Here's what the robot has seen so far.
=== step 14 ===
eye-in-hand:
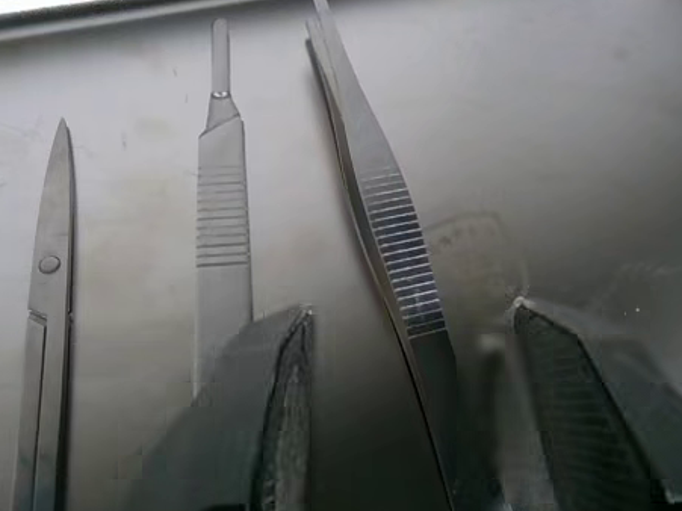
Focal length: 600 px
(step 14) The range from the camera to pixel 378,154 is 13 centimetres.
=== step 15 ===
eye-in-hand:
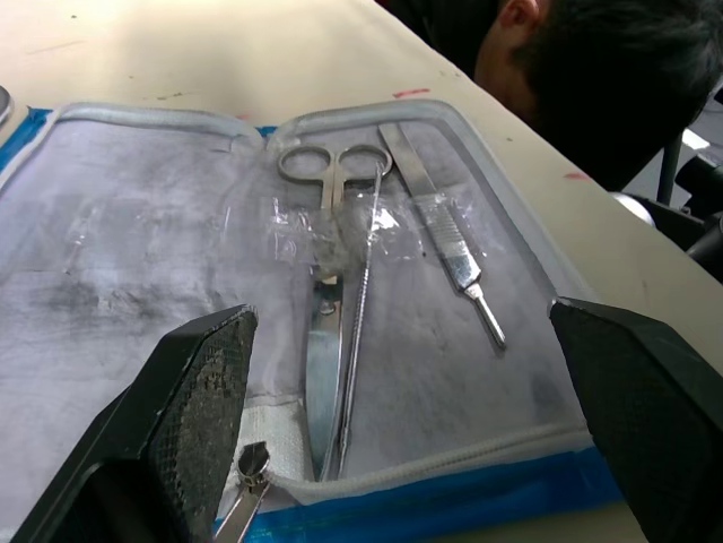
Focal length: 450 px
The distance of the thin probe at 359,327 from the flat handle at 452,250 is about 4 centimetres.
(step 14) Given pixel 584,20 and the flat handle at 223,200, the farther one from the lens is pixel 584,20.
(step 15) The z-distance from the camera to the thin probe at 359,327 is 11 centimetres.
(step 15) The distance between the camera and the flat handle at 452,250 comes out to 13 centimetres.
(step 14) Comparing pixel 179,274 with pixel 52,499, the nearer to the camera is pixel 52,499.
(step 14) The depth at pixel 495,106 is 13 centimetres.
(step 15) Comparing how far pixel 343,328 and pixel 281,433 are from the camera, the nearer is pixel 281,433.
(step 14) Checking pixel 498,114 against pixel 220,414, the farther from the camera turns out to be pixel 498,114.
